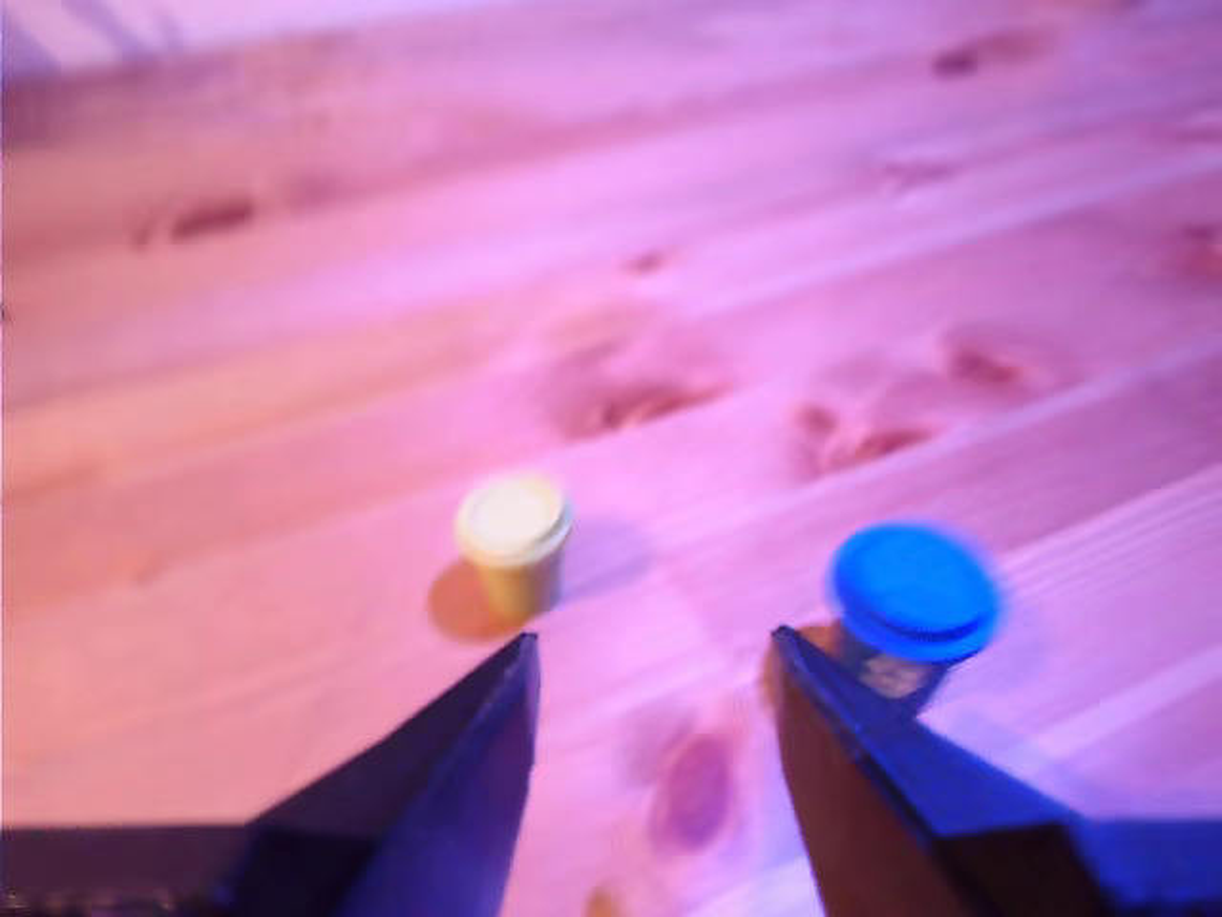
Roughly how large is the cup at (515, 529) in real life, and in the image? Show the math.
Physical size ≈ 3.7 cm
Edges: (490, 482), (554, 602)
Size in pixels = √((554 − 490)² + (602 − 482)²) = 136 px
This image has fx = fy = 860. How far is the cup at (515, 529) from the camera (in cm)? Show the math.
Depth = focal length × physical size ÷ size in pixels = 860 × 3.7 ÷ 136 = 23.4 cm
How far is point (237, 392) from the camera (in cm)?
30.2
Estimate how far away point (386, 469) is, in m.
0.275
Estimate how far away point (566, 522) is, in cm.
21.9
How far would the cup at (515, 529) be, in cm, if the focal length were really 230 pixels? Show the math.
Depth = focal length × physical size ÷ size in pixels = 230 × 3.7 ÷ 136 = 6.3 cm
